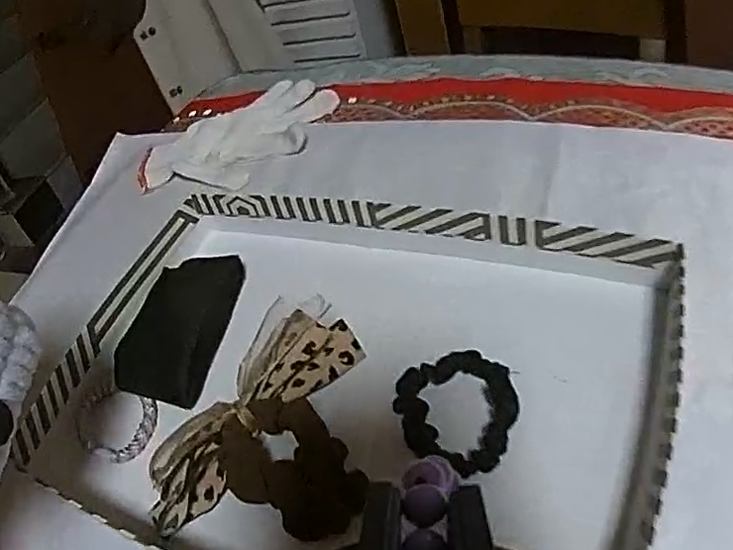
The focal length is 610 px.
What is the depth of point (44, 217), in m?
1.971
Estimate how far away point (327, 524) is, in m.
0.257
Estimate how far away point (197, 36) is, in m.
0.889
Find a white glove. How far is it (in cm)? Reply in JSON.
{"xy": [212, 153], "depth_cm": 49.7}
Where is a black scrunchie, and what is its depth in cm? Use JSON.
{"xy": [421, 435], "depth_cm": 28.6}
